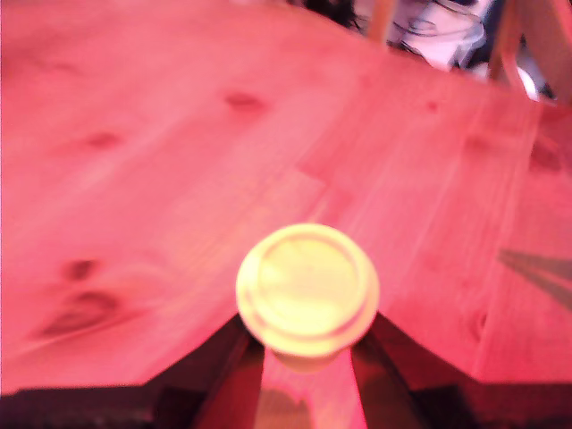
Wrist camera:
Operator: How much distance separates the camera from the cream-white coffee capsule at (307, 290)? Roughly is fine.
Robot: about 9 centimeters
Operator: What is the distance between the reddish-brown table at (134, 133) and the cream-white coffee capsule at (307, 290), measured point to point? Roughly is fine.
Robot: about 22 centimeters
Operator: Length of the straight line joining pixel (15, 296) and pixel (490, 347)? Roughly is fine.
Robot: about 23 centimeters
Operator: Does the reddish-brown table at (134, 133) appear deeper in the image than pixel (105, 389)?
Robot: yes
Operator: Looking at this photo, what's the depth of pixel (516, 271)? Roughly is fine.
Robot: about 22 centimeters
Operator: Pixel (399, 84) — depth? Roughly is fine.
Robot: about 34 centimeters
Operator: Tell me the distance from the viewpoint to pixel (490, 347). Roughly is fine.
Robot: about 19 centimeters
Operator: Guess how far pixel (76, 170) is from the lens. Roughly is fine.
Robot: about 25 centimeters
